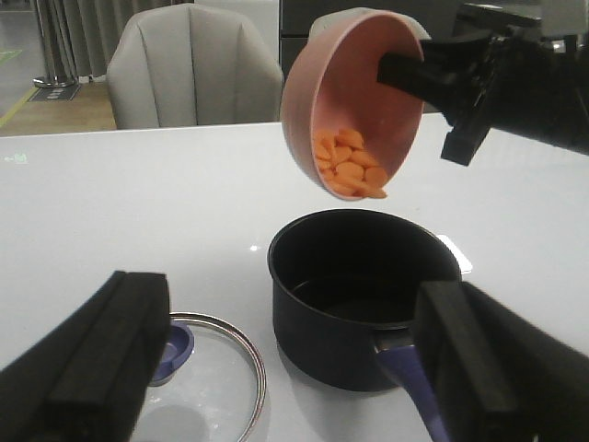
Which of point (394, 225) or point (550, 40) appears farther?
point (394, 225)

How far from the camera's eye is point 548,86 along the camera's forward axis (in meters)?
0.29

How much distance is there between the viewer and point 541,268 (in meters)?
0.54

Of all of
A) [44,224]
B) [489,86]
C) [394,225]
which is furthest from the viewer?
[44,224]

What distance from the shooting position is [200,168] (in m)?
0.76

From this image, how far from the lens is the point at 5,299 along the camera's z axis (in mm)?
474

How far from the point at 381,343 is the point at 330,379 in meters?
0.07

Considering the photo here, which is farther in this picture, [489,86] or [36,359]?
[489,86]

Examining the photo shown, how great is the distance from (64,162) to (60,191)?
10.2cm

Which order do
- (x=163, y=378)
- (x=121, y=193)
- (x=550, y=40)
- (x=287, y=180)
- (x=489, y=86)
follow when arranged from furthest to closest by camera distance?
1. (x=287, y=180)
2. (x=121, y=193)
3. (x=163, y=378)
4. (x=489, y=86)
5. (x=550, y=40)

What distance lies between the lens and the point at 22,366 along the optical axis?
0.07m

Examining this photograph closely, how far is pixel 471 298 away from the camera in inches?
3.83

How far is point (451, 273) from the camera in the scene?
1.303ft

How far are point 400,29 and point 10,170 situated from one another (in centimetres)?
66.0

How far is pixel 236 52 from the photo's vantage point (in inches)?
51.06

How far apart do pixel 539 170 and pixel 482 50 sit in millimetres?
550

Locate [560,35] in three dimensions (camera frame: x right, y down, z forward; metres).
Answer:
(0.157, -0.097, 0.268)

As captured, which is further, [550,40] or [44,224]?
[44,224]

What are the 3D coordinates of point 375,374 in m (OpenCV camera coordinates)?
(0.065, 0.142, 0.372)

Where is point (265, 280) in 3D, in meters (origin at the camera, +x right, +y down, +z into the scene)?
(-0.034, 0.090, 0.512)

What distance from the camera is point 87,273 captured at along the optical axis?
20.22 inches

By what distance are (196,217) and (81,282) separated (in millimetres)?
170

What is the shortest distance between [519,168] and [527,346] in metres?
0.80
